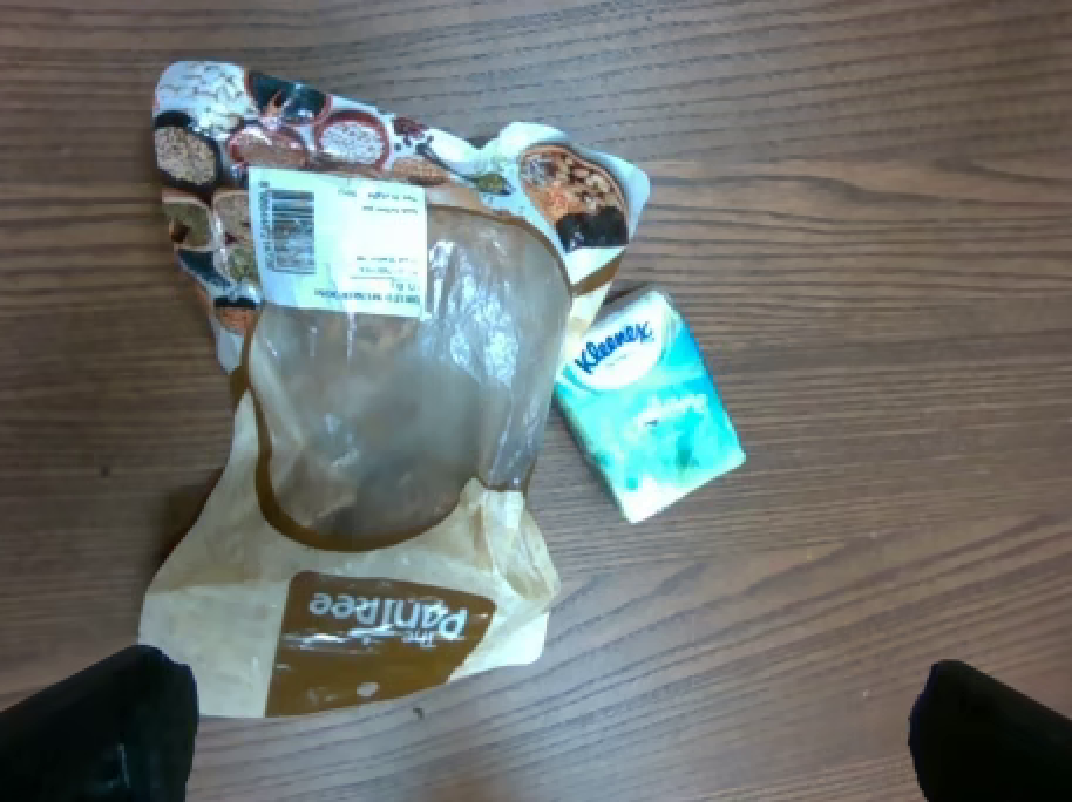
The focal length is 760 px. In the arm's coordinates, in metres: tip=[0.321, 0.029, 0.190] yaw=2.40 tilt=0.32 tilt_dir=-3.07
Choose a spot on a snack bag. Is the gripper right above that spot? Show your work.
Snack bag: at (395, 254)
Where the gripper would land: (437, 421)
Error right in the picture ≈ -0.012 m
Error up in the picture ≈ 0.053 m
Picture right, in the arm's axes = (cos(yaw), sin(yaw)) = (cos(2.40), sin(2.40)) = (-0.737, 0.675)
Picture up, in the arm's axes = (-sin(yaw), cos(yaw)) = (-0.675, -0.737)
Move = error right * picture right + error up * picture up = -0.012 * (-0.737, 0.675) + 0.053 * (-0.675, -0.737) = (-0.027, -0.047) m
Goal = tip + move = (0.321, 0.029) + (-0.027, -0.047) = (0.294, -0.018) m
Length of the move = sqrt((-0.027)^2 + (-0.047)^2) = 0.054 m
Lined up (within 0.02 m)? 0.054 >= 0.02, so no
